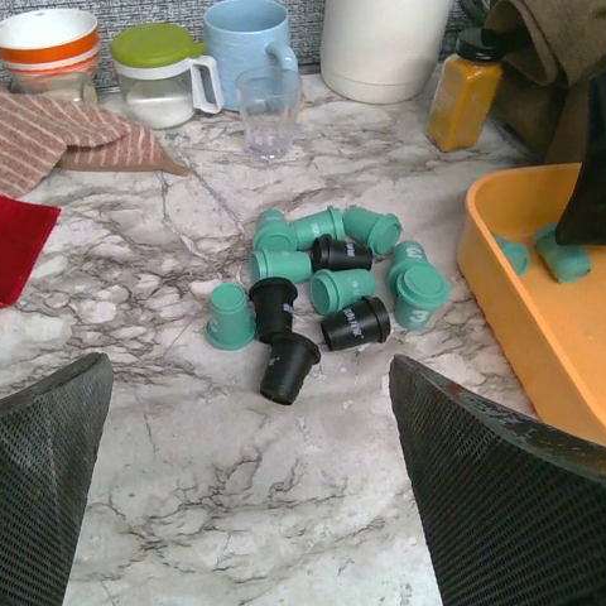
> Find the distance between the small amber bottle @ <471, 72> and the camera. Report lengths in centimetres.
44.6 cm.
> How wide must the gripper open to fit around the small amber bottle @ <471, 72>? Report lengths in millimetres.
That'd be about 52 mm.
